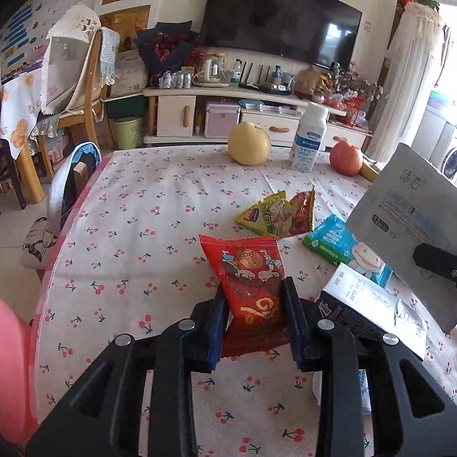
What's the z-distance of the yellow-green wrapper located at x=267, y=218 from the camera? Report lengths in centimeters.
About 25.3 centimeters
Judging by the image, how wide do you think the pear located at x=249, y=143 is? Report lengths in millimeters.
About 80 millimeters
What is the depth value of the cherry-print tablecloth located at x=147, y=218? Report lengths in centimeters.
About 24.6 centimeters
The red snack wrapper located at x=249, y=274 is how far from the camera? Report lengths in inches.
About 4.4 inches
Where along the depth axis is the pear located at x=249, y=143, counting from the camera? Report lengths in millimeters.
About 349 millimeters
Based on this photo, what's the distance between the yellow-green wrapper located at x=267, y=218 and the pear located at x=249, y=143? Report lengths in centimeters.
About 16.8 centimeters
